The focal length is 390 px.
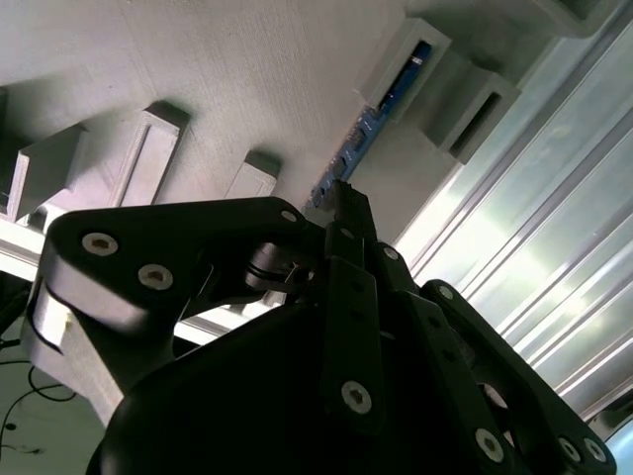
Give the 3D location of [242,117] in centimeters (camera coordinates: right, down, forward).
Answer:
(-3.3, -5.3, 17.8)

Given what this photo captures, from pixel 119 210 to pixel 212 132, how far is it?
4.05 inches

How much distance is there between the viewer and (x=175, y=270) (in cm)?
8.0

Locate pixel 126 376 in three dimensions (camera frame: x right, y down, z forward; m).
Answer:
(-0.033, 0.025, 0.068)

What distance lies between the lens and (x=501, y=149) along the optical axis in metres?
0.19

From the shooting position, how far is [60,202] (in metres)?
0.20

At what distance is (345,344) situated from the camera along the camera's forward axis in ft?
0.25

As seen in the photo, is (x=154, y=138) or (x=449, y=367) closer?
(x=449, y=367)

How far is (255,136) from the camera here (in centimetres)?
18.2

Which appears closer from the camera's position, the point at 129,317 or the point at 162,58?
the point at 129,317

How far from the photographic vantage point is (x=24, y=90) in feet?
0.56

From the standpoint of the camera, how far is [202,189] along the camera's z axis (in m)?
0.20

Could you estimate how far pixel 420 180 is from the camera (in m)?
0.20

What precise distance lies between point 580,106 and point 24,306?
4.153 feet

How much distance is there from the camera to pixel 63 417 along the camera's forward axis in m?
1.41

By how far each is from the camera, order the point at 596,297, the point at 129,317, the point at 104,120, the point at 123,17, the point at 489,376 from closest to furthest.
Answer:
the point at 129,317
the point at 489,376
the point at 123,17
the point at 104,120
the point at 596,297

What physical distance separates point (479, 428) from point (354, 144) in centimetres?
12.2

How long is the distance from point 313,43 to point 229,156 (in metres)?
0.06

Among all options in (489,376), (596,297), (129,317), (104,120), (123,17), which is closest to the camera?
(129,317)

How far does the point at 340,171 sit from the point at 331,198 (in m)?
0.02

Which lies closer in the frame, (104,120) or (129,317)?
(129,317)

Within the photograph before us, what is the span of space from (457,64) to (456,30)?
0.01m

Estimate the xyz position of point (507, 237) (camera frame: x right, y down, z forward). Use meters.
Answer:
(0.109, 0.002, 0.220)
